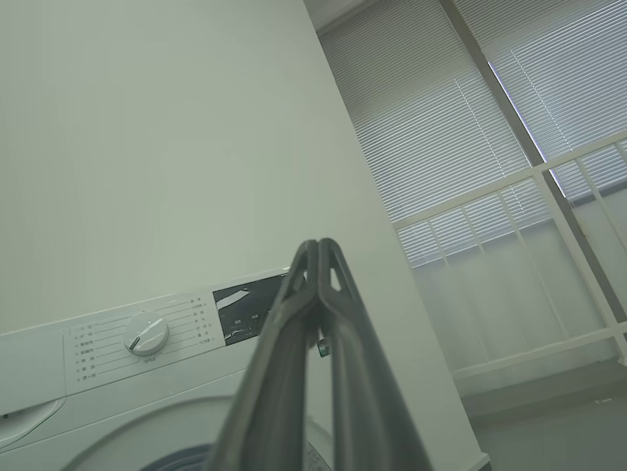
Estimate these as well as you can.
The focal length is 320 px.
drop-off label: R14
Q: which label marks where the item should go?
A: It should go to R14.
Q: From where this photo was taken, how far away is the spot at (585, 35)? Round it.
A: Maybe 143 cm.
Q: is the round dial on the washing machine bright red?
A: No, the dial is white.
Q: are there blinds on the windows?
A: Yes, there are horizontal slatted blinds on the windows.
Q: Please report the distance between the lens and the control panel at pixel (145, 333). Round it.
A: Approximately 44 cm.
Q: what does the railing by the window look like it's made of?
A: It looks like white-painted metal.
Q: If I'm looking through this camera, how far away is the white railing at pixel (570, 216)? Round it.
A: Roughly 148 cm from the viewpoint.
